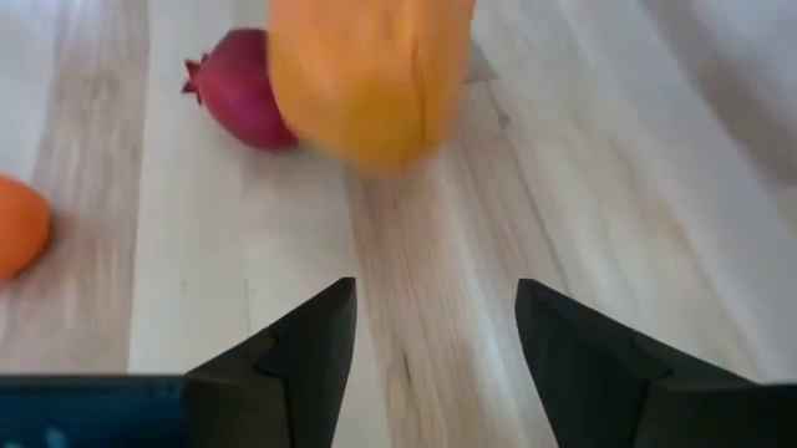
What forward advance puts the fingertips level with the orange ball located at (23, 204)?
46 mm
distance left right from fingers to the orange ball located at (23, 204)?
150 mm to the left
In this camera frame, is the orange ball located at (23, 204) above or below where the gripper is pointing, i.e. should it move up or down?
up
